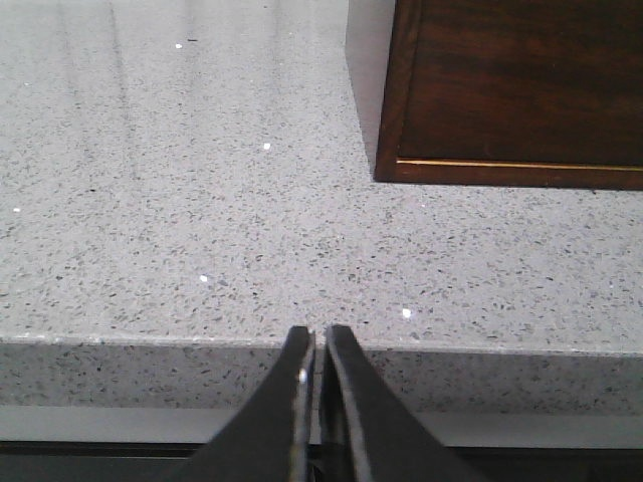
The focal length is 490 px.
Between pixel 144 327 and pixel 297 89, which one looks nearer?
pixel 144 327

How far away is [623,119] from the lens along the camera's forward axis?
261 millimetres

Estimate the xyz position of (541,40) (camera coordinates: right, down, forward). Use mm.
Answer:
(104, -86, 238)

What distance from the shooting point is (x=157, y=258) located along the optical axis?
224 mm

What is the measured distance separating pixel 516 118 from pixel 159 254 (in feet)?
0.63

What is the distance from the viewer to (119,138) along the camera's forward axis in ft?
1.05

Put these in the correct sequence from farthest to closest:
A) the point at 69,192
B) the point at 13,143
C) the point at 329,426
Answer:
the point at 13,143
the point at 69,192
the point at 329,426

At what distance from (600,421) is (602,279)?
0.06 metres

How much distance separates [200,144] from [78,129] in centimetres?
8.5

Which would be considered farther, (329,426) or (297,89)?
(297,89)

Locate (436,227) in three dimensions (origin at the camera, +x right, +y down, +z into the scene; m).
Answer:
(0.058, 0.003, 0.249)

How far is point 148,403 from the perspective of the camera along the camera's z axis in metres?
0.20

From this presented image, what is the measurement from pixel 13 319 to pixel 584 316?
0.734ft

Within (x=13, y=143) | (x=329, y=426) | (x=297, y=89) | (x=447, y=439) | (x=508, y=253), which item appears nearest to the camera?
(x=329, y=426)

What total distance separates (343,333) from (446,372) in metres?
0.10

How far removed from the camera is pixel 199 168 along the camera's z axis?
29.2 cm

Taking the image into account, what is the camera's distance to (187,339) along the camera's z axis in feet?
0.61

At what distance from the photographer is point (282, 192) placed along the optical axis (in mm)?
273

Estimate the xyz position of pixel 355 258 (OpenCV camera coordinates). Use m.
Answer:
(0.015, 0.017, 0.227)

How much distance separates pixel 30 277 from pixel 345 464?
185 millimetres

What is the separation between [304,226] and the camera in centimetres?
24.7

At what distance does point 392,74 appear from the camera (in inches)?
9.67

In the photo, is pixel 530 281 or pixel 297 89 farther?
pixel 297 89
